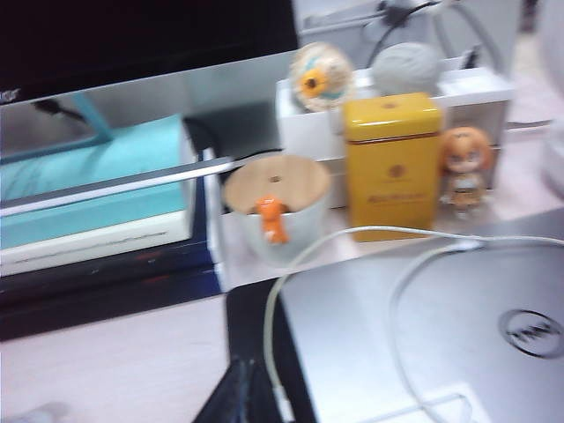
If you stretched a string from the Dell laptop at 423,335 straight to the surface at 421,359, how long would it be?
about 21 millimetres

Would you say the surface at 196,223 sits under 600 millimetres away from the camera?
yes

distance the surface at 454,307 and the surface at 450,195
about 137 millimetres

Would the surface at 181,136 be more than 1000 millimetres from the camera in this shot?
no

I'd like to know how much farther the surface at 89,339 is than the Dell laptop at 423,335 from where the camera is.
about 63 millimetres

